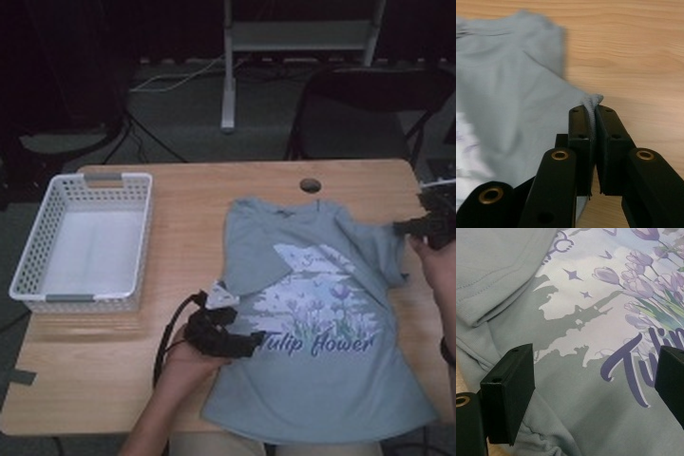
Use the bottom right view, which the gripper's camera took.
The purple lettering @ (683, 340) lies at a distance from the printed tulips @ (644, 280) of about 61 mm.
In this image, the depth of the folded sleeve @ (477, 285) is roughly 127 mm.
The depth at the printed tulips @ (644, 280) is 176 mm.
The range from the camera to the purple lettering @ (683, 340) is 152 mm.
The photo places the point at (673, 247) at a depth of 211 mm.
